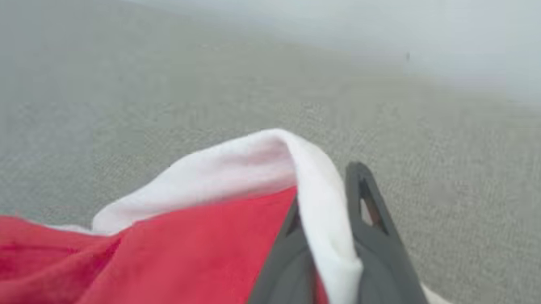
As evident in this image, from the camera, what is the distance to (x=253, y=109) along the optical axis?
31.1 cm

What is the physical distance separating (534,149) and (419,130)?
0.257ft

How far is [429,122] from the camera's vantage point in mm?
269

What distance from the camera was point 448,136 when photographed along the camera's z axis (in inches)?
10.04

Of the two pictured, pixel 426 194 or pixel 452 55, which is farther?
pixel 452 55

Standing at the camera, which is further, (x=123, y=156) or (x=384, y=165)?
(x=123, y=156)

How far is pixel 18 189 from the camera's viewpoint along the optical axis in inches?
11.70

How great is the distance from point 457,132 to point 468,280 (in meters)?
0.112

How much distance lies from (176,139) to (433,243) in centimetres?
19.2

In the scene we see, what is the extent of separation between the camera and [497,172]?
0.742 feet

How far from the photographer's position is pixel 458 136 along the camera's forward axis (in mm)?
254

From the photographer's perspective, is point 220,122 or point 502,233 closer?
point 502,233

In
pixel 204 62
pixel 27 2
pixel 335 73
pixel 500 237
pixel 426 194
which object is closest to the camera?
pixel 500 237

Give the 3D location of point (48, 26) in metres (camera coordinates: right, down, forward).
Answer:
(-0.234, -0.135, 0.474)

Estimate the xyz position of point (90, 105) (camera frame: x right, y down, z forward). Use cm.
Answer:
(-14.1, -3.7, 34.8)

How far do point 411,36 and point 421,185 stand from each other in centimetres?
30.9

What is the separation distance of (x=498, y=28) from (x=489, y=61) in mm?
43

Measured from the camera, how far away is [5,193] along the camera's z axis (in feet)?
0.977

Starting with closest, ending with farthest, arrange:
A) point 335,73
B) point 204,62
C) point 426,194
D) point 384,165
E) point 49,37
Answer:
1. point 426,194
2. point 384,165
3. point 335,73
4. point 204,62
5. point 49,37

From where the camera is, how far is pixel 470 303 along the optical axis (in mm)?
177

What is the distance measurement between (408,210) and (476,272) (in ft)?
0.169

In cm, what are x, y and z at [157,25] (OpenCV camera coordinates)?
(-11.2, -13.0, 43.6)

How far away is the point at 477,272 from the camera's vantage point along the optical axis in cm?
18.6
